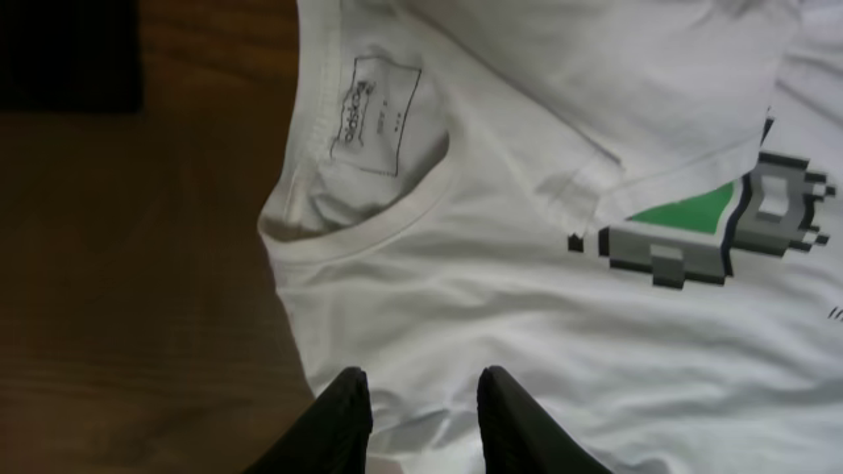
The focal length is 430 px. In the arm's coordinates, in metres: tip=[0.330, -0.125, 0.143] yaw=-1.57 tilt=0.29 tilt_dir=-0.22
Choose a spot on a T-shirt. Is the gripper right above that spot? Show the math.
T-shirt: at (656, 320)
Spot straight below the gripper: (405, 254)
Offset right in the image ≈ 0.147 m
Offset up in the image ≈ -0.040 m
Image right, in the arm's axes = (cos(yaw), sin(yaw)) = (cos(-1.57), sin(-1.57)) = (0.001, -1.000)
Image up, in the arm's axes = (-sin(yaw), cos(yaw)) = (1.000, 0.001)
Move = offset right × image right + offset up × image up = 0.147 × (0.001, -1.000) + (-0.040) × (1.000, 0.001) = (-0.040, -0.147) m
Target = tip + move = (0.330, -0.125) + (-0.040, -0.147) = (0.290, -0.272) m
Length of the move = √((-0.040)² + (-0.147)²) = 0.152 m
Lined up (within 0.02 m)? 0.152 ≥ 0.02, so no
